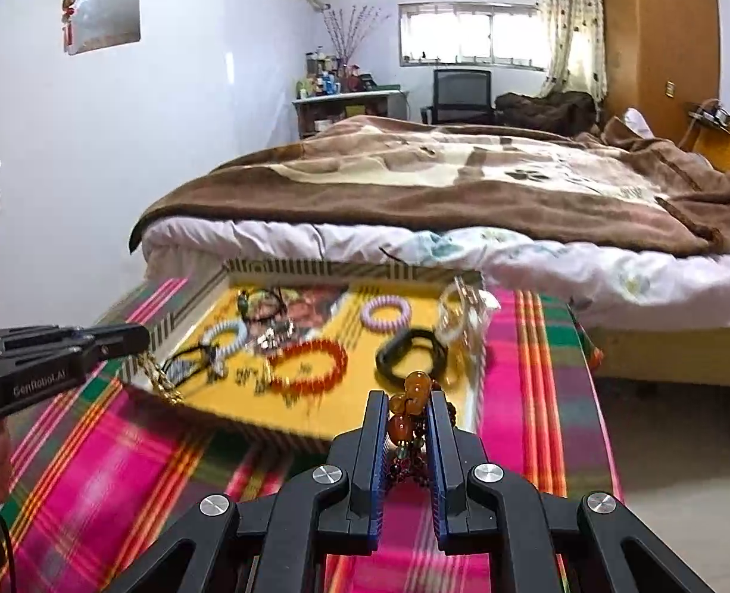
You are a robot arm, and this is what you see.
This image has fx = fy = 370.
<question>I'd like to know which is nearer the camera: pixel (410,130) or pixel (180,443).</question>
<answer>pixel (180,443)</answer>
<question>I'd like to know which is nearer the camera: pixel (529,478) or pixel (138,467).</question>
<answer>pixel (529,478)</answer>
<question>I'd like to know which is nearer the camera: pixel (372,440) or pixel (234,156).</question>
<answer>pixel (372,440)</answer>
